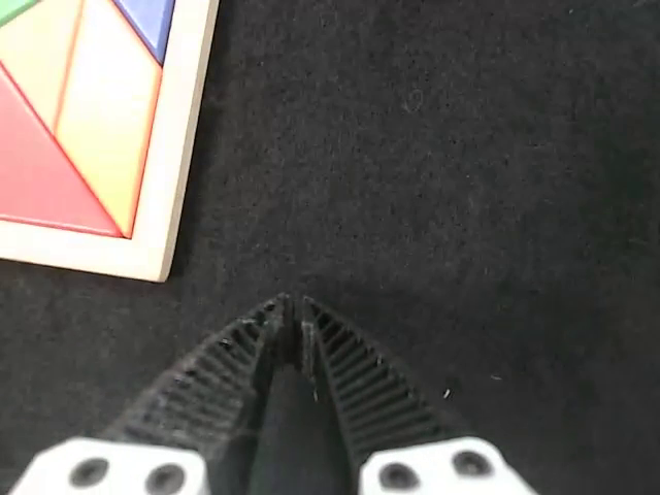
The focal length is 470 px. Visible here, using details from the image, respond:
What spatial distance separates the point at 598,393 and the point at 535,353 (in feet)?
0.07

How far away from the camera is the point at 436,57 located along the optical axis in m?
0.14

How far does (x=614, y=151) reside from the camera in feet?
0.46

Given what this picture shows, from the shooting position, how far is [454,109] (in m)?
0.14

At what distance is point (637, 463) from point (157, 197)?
0.16 metres

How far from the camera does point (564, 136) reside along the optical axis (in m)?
0.14

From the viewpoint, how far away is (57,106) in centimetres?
13.2

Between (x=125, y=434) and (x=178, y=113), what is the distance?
0.278ft

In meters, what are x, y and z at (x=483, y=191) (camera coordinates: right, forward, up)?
(0.047, 0.138, 0.014)

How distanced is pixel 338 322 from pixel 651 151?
10.8 centimetres

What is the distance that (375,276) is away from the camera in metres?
0.14

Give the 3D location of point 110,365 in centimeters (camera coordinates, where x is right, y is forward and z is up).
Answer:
(-5.9, 13.0, -3.5)

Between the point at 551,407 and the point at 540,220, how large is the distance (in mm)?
54

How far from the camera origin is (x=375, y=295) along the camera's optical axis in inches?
5.29

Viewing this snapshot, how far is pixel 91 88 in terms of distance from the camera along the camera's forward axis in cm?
13.3

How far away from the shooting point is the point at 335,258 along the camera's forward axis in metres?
0.14

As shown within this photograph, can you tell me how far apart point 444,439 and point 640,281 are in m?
0.09

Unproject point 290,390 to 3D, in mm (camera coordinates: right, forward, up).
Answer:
(-9, 131, -42)
